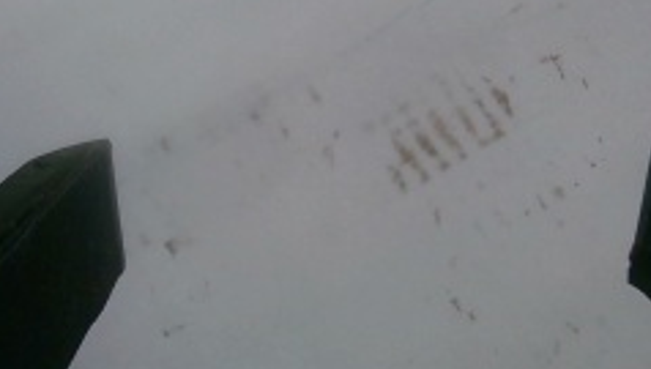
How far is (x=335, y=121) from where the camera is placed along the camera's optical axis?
29.8 centimetres

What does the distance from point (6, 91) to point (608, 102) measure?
306 millimetres

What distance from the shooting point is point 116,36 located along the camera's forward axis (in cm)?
29.3

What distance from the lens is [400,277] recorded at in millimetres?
303

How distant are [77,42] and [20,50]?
2.9 centimetres

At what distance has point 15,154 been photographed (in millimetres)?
294

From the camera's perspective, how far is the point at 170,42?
29.4 cm

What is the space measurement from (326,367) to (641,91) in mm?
213

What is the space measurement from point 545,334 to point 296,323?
125 mm

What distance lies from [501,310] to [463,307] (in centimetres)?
1.9

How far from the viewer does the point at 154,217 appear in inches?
11.68

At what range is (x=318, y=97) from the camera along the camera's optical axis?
11.72 inches

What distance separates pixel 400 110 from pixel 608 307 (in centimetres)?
14.4

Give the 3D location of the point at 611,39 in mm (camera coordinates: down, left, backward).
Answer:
(-75, -147, -302)

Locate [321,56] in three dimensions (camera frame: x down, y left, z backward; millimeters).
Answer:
(-65, 2, -297)

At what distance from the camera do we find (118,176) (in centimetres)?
29.5

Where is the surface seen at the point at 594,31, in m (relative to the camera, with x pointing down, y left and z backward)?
(-0.079, -0.139, -0.301)

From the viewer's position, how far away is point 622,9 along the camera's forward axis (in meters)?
0.302
